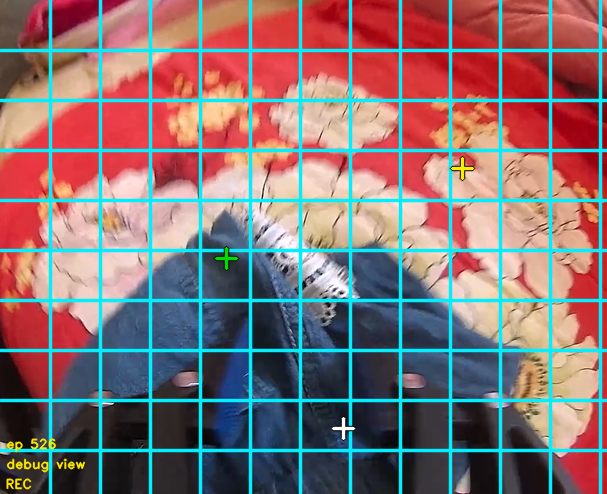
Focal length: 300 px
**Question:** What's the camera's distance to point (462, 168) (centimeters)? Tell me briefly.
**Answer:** Somewhere near 21.3 centimeters.

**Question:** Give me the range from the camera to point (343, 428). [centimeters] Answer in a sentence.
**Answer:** I'd say 9.3 centimeters.

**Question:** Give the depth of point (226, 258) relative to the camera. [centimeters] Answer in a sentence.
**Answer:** It's roughly 12.0 centimeters from the lens.

